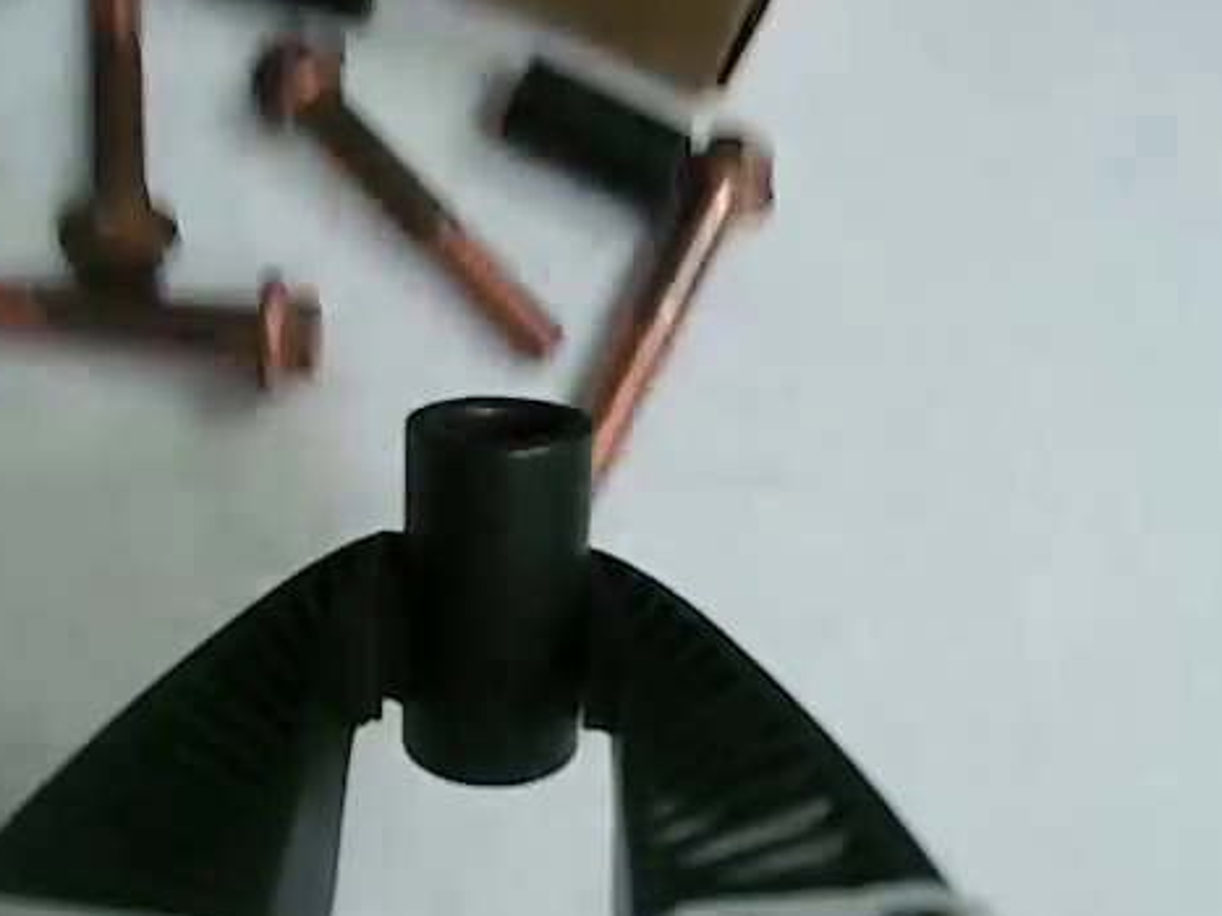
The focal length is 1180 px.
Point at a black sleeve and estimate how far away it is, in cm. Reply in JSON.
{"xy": [495, 569], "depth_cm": 12.4}
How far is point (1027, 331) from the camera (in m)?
0.24
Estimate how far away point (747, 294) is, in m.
0.23
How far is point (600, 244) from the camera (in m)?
0.23
